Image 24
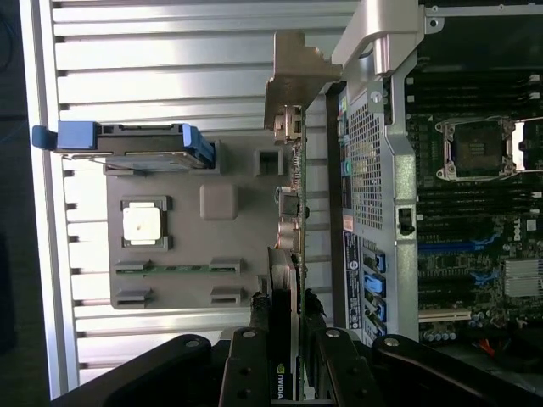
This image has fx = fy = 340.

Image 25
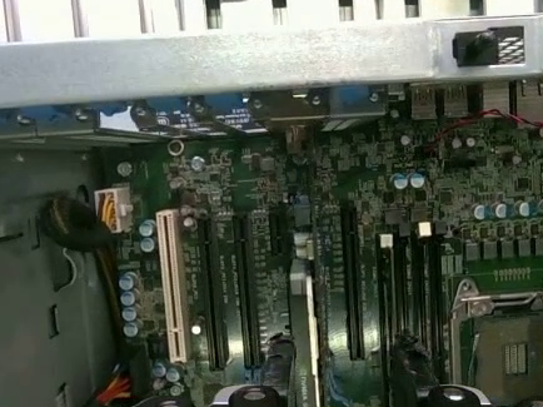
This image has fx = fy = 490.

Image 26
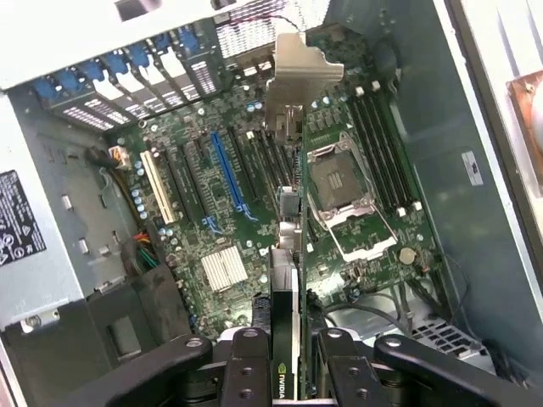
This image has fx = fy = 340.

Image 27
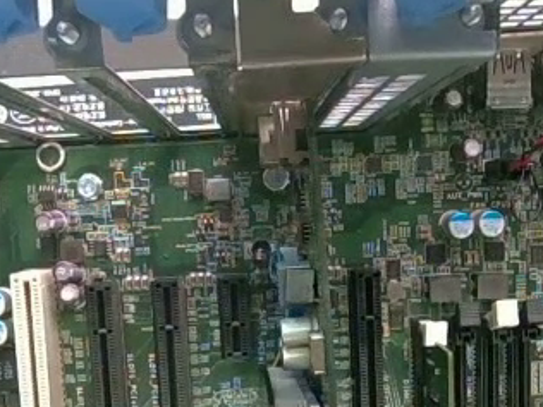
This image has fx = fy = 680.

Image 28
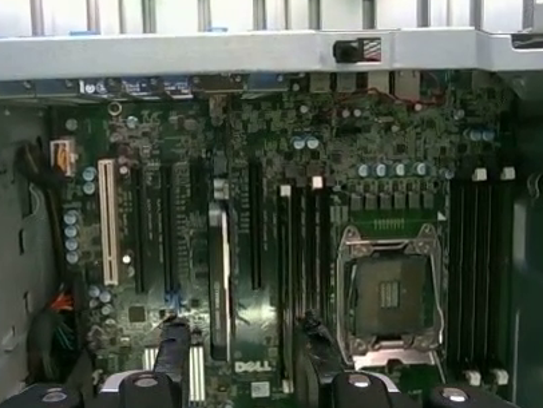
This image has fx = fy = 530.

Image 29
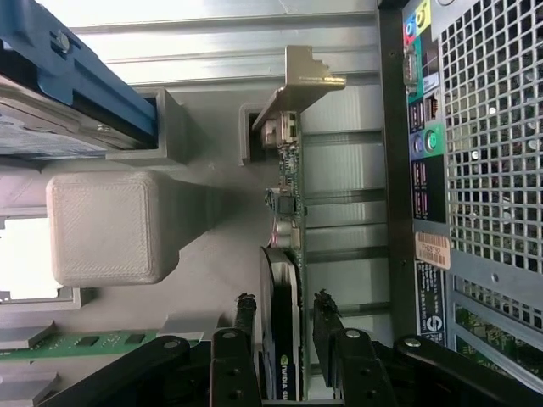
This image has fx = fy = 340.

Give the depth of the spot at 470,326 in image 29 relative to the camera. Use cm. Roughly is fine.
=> Around 19 cm
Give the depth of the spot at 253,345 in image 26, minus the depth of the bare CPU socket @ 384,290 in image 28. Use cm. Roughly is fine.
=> -30 cm
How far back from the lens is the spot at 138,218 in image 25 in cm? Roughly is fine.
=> Around 29 cm
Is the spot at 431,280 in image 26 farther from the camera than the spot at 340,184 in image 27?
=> Yes
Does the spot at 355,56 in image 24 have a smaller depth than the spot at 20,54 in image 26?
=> No
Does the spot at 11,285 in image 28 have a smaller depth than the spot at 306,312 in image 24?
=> No
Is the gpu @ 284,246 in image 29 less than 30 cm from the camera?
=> Yes
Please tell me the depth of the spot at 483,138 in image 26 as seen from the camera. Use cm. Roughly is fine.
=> Around 25 cm
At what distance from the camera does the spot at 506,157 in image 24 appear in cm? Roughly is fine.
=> Around 40 cm
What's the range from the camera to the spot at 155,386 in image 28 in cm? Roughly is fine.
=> Around 10 cm
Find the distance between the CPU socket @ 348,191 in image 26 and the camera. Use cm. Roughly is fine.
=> Around 40 cm
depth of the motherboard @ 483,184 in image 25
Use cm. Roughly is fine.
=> Around 28 cm
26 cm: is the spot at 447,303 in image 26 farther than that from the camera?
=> Yes
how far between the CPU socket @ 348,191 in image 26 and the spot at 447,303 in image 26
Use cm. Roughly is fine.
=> Around 19 cm
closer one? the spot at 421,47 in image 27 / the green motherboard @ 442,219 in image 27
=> The spot at 421,47 in image 27
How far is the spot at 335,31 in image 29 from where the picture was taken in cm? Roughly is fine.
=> Around 22 cm
